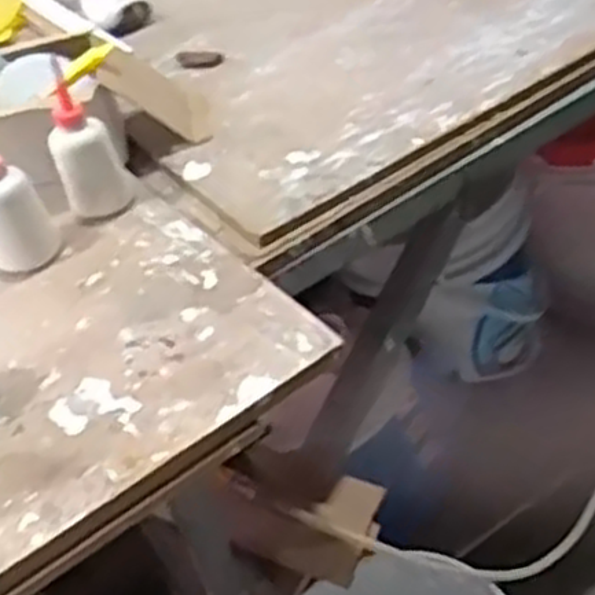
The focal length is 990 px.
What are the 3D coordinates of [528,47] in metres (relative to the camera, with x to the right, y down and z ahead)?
(0.277, -0.301, 1.168)

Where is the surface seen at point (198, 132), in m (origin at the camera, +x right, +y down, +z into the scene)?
(-0.111, -0.188, 1.142)

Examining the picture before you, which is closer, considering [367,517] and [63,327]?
[63,327]

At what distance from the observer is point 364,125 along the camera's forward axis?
106.8 centimetres

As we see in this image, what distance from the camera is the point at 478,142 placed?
3.490ft

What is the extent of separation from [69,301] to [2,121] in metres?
0.223

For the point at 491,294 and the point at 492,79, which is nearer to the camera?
the point at 492,79

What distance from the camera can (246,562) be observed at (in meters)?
1.140

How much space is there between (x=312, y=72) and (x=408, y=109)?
0.661 ft

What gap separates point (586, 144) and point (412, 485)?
0.545 metres

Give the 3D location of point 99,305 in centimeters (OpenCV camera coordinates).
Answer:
(-18.0, 0.7, 93.0)

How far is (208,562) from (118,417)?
1.316ft

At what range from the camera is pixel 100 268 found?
3.184 ft

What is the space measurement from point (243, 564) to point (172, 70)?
614 mm

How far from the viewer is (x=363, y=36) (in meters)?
1.238

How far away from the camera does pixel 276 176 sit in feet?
3.411

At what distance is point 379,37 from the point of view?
4.050 ft

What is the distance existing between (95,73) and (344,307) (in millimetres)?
541

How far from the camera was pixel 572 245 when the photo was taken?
151.0cm

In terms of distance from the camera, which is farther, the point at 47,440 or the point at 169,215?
the point at 169,215

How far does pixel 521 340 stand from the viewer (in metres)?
1.569

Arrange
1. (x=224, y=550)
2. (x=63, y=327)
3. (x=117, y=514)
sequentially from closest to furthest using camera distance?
(x=117, y=514)
(x=63, y=327)
(x=224, y=550)

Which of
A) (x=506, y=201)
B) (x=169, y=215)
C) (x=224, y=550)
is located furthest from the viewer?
(x=506, y=201)
